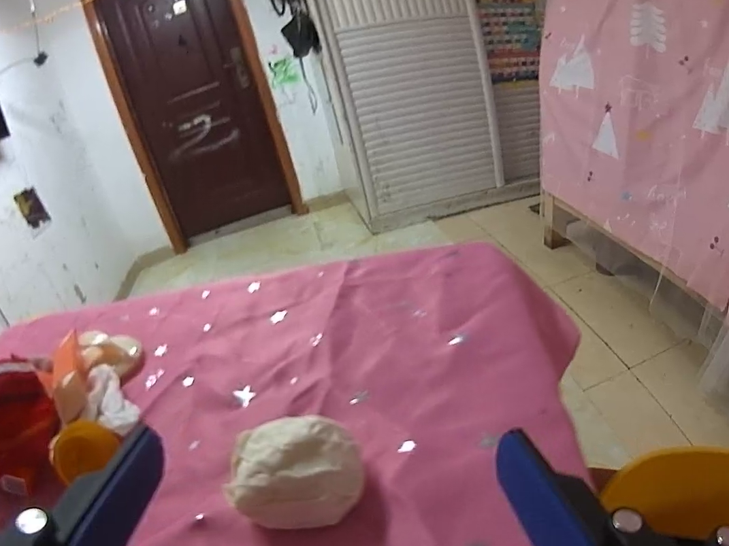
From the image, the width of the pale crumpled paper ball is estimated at 2.1 inches.
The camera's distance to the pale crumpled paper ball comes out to 6.0 inches.
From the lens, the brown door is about 86.2 inches away.
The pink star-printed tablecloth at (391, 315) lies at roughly 10.4 inches from the camera.
